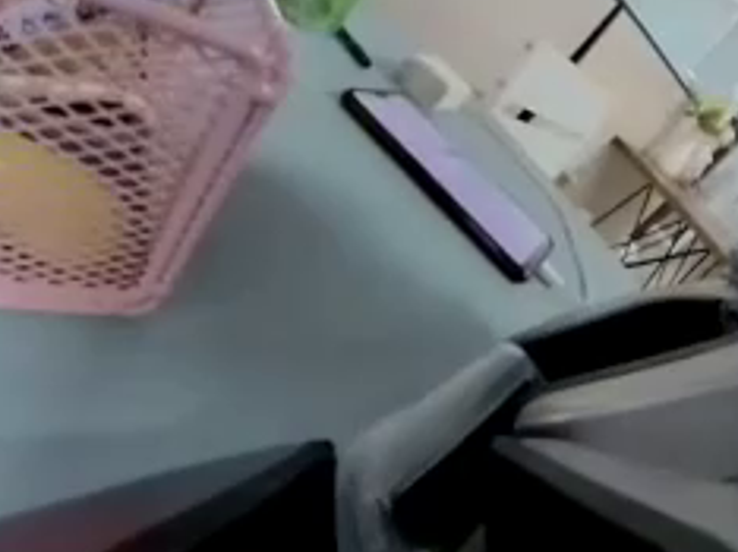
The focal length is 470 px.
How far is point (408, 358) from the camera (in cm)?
16.4
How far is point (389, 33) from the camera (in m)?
0.492
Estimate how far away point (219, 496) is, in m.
0.067
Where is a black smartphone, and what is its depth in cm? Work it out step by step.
Position in the image: (411, 140)
Opposite edges: (361, 90), (537, 266)
Size in the image = √((537 − 361)² + (266 − 90)²) = 249 px
Physical size ≈ 15.2 cm
Distance from the camera = focal length × physical size / size in the image = 470 × 15.2 / 249 = 28.7 cm
